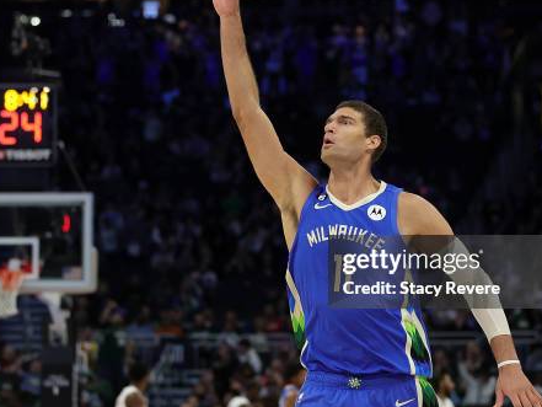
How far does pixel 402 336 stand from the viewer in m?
6.47

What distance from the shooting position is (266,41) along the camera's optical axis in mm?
31203

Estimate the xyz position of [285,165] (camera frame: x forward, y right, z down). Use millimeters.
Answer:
(6714, 65, -167)

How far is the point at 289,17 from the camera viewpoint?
33.4m

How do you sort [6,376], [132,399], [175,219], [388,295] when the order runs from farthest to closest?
1. [175,219]
2. [6,376]
3. [132,399]
4. [388,295]

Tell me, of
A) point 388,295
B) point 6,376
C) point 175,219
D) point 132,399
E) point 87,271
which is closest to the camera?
point 388,295

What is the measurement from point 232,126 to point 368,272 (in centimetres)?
2344

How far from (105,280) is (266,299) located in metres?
2.76

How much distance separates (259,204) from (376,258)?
21.7 m

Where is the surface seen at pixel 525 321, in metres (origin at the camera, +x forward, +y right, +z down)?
(22.17, 3.67, 1.70)

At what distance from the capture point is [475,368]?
19869 millimetres

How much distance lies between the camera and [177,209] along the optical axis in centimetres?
2810

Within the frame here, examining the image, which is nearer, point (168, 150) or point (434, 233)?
point (434, 233)

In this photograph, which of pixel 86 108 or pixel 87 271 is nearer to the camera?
pixel 87 271

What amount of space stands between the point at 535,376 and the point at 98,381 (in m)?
5.50

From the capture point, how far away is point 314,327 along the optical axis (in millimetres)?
6476

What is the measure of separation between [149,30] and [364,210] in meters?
25.7

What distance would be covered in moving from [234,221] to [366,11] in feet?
23.6

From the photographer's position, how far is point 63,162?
2951 cm

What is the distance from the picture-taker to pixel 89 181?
28.6 metres

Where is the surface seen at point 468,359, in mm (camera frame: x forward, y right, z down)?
(20086, 2584, 2039)

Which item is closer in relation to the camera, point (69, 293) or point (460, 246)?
point (460, 246)

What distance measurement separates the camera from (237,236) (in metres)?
27.5
